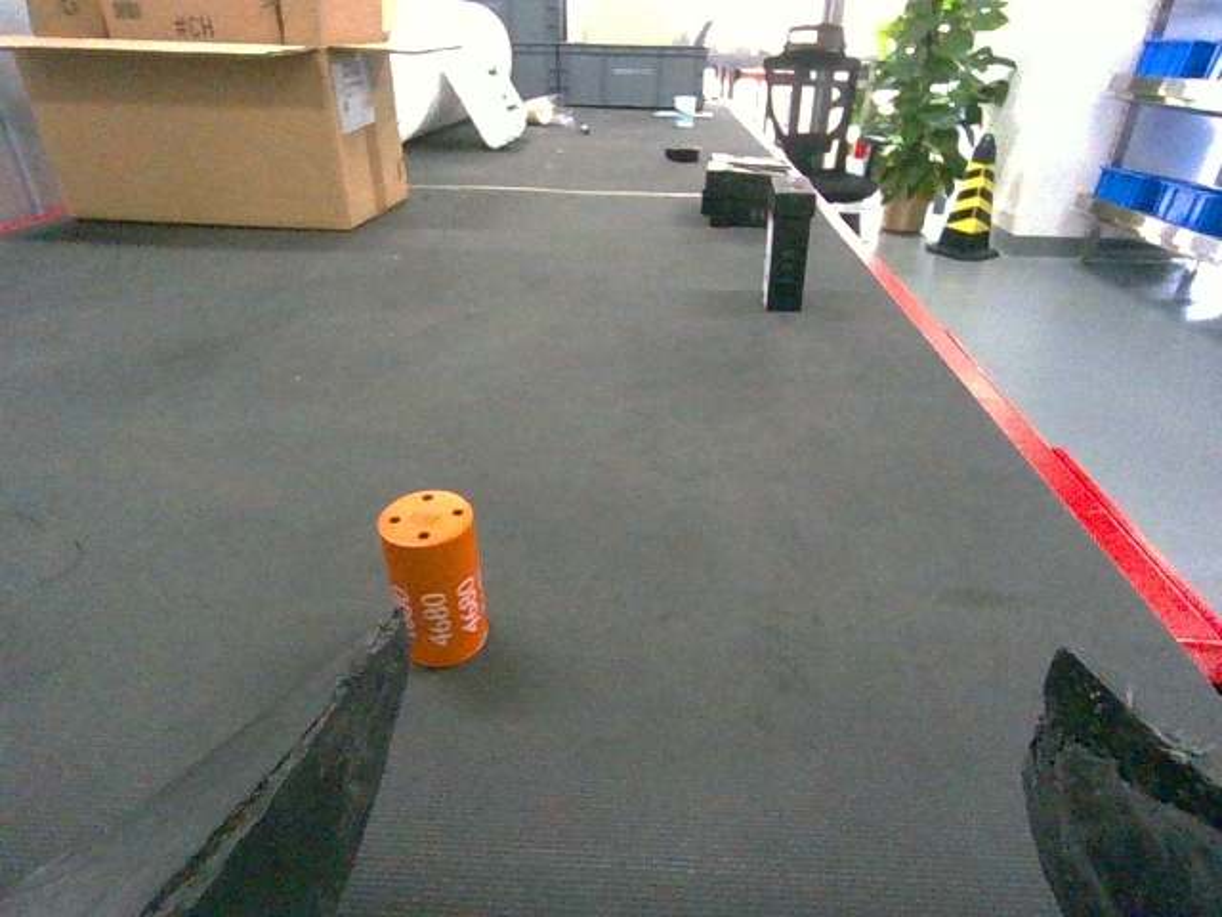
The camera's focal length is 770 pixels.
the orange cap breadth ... 0.042 m
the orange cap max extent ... 0.090 m
